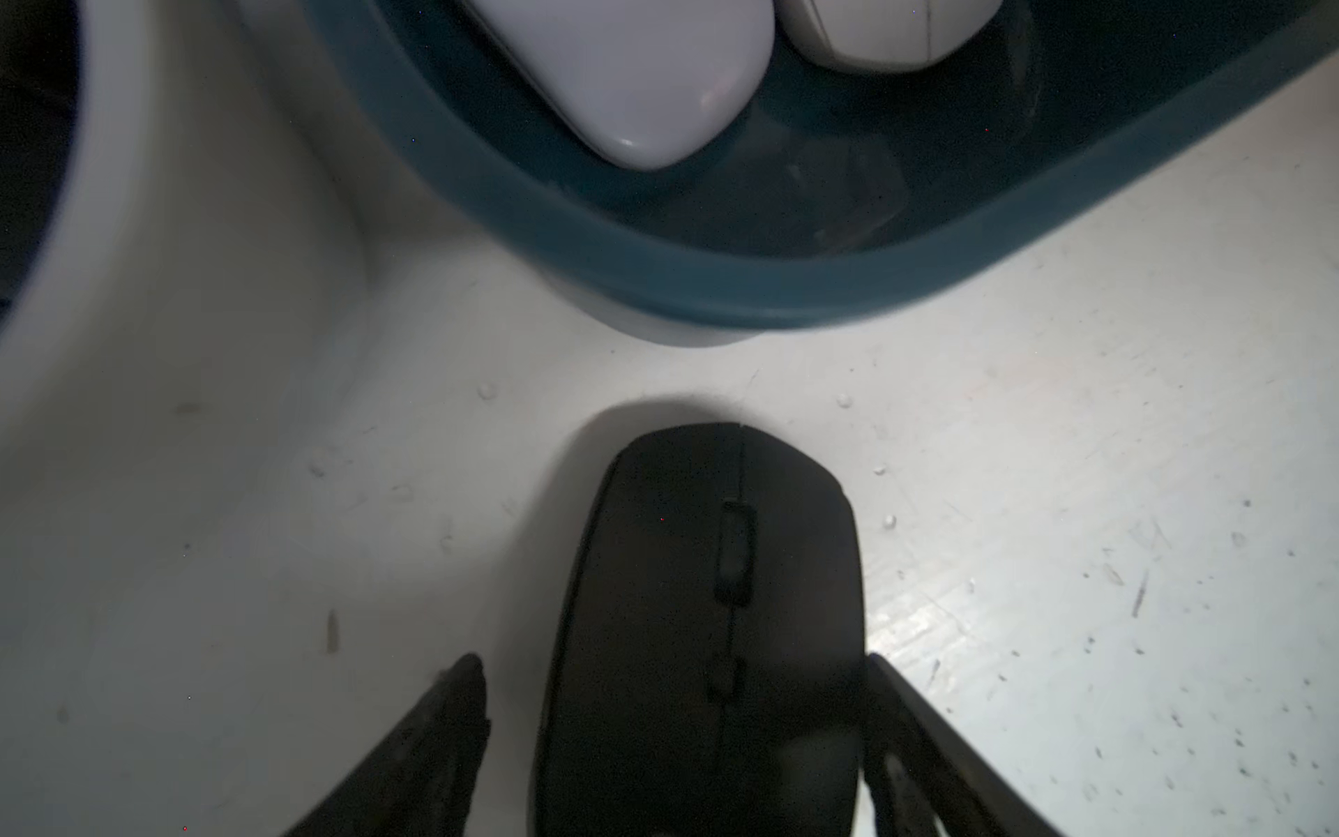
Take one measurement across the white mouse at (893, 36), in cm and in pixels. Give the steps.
Actual size ≈ 4.3 cm
Opposite edges: (788, 36), (971, 36)
Size in pixels = 971 - 788 = 183 px
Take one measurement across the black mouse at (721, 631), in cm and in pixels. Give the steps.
Actual size ≈ 5.5 cm
Opposite edges: (560, 628), (864, 635)
Size in pixels = √((864 - 560)² + (635 - 628)²) = 304 px
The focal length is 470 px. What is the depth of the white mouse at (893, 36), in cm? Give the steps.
Distance = focal length · actual size / size in pixels = 470 · 4.3 / 183 = 11.0 cm
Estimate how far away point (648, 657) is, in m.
0.08
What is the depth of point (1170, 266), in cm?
12.7
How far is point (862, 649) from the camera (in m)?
0.09
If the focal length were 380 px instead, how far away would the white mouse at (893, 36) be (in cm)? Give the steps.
Distance = focal length · actual size / size in pixels = 380 · 4.3 / 183 = 8.9 cm
